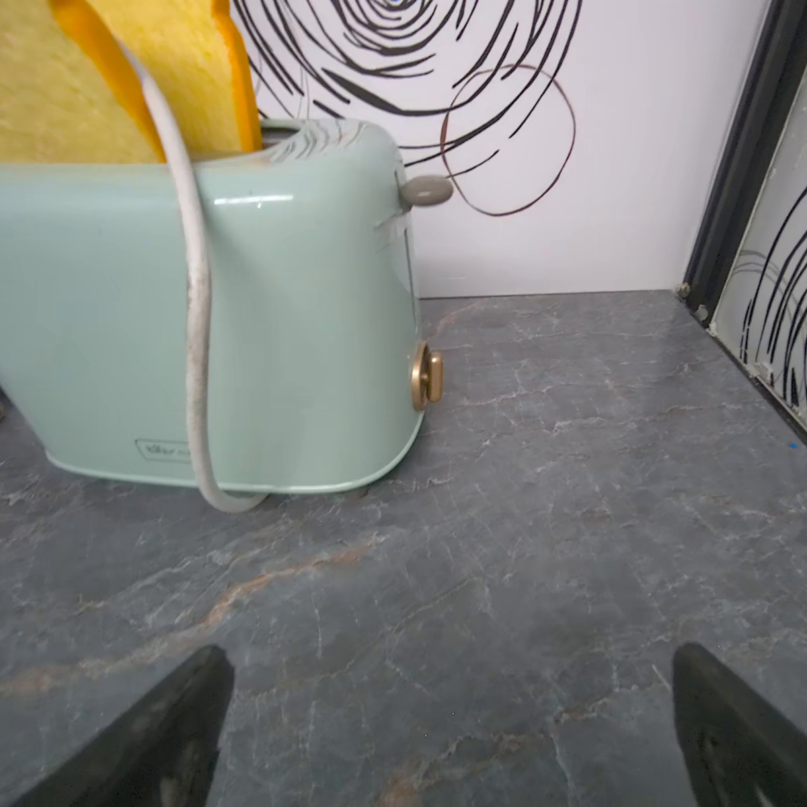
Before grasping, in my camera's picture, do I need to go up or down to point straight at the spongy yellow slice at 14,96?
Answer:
Looks like up.
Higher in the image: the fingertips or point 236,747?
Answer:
In the image, the fingertips appear higher than point 236,747.
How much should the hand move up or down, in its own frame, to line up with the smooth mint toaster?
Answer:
You need 0.058 metres up.
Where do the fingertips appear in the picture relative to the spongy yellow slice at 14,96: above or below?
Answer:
In the picture, the fingertips are below the spongy yellow slice at 14,96.
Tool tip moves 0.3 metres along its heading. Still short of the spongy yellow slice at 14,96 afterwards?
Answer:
No
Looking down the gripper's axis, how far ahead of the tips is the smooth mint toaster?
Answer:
Roughly 0.123 metres ahead of the tips.
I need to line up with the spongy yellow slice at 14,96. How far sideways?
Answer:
Should be 0.169 metres left.
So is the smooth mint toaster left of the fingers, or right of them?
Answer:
That's left.
